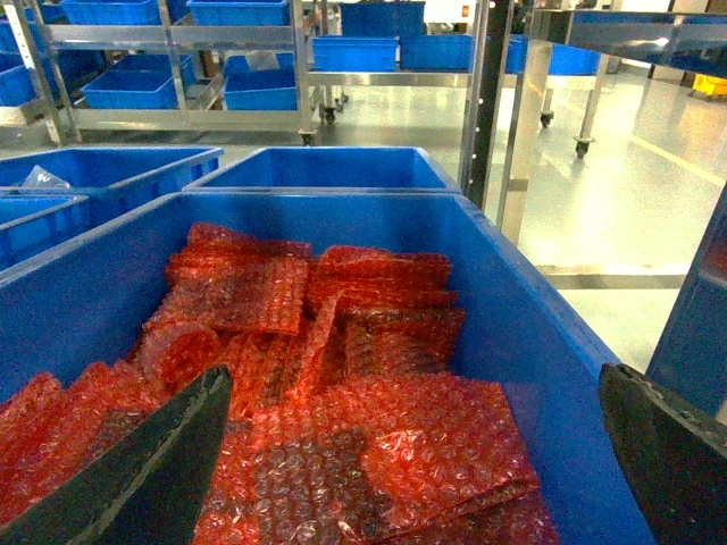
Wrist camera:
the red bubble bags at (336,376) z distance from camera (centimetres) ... 34.4
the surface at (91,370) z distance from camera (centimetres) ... 30.0
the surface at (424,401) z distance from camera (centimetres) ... 28.5
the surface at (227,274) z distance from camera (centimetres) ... 46.7
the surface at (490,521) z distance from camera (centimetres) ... 22.5
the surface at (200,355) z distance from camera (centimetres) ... 34.6
